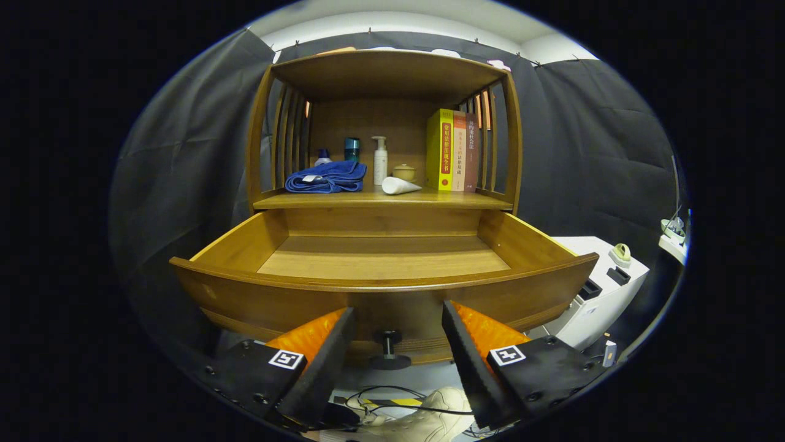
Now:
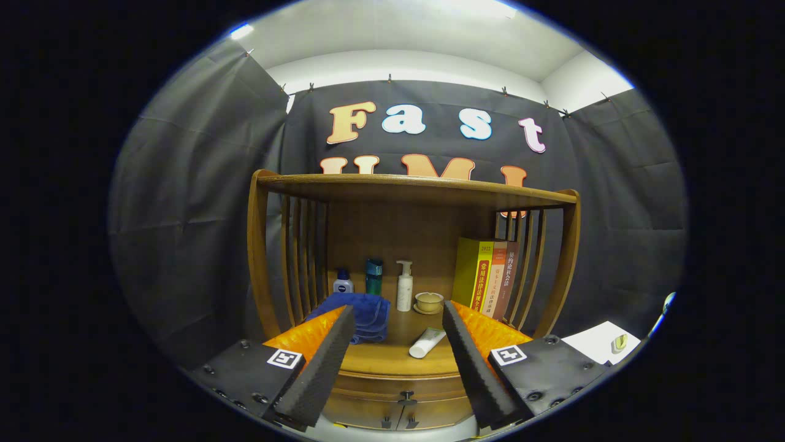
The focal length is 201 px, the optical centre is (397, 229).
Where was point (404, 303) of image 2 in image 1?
[380, 178]
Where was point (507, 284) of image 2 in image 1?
[472, 148]
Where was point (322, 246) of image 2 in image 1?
[306, 133]
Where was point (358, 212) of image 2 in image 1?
[337, 104]
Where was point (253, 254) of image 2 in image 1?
[257, 98]
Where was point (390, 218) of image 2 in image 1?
[365, 107]
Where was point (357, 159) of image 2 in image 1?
hidden
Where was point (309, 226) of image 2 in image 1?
[295, 111]
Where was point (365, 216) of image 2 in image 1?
[344, 107]
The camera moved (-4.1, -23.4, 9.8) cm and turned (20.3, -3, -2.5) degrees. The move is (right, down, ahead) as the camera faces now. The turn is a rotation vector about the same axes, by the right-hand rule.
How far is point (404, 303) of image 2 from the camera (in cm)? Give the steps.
In image 1: (380, 178)
Lens distortion: too large to triangulate
Depth by eye ≈ 61.4 cm
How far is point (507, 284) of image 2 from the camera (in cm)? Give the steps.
In image 1: (472, 148)
Lens distortion: too large to triangulate
Depth by eye ≈ 47.2 cm
